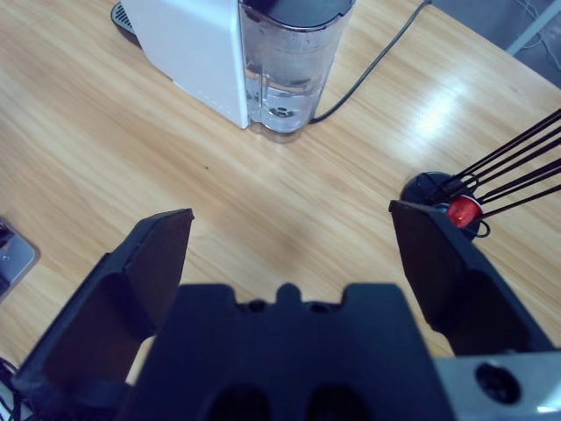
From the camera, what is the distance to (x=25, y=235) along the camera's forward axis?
29.6 centimetres

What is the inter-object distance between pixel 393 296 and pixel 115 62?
0.481 meters

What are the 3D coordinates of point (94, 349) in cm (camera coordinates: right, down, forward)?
(-4.7, 3.1, 6.3)

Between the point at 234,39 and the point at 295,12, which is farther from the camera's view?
the point at 234,39

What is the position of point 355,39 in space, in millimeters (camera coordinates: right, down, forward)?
(110, -298, 422)

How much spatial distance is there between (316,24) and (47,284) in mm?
376

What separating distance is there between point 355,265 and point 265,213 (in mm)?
131

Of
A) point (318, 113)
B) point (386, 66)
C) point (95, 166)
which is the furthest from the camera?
point (386, 66)

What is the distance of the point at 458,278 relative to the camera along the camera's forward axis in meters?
0.073

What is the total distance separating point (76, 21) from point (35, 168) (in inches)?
9.83

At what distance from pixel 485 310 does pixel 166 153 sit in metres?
0.362

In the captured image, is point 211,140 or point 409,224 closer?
point 409,224

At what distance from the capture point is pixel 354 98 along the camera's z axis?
39.2cm

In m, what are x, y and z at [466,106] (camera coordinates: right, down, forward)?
(0.283, -0.184, 0.408)

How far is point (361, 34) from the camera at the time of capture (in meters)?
0.426

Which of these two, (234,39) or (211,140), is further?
(211,140)

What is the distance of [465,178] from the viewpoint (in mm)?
378

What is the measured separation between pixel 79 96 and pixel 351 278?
43.7 cm

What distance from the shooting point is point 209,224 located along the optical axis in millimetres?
321

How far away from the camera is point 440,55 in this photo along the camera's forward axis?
1.412 feet

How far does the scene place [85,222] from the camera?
0.307 metres

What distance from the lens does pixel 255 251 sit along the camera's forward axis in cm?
31.8

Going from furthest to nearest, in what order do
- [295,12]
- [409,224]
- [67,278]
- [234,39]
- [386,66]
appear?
[386,66] → [67,278] → [234,39] → [295,12] → [409,224]
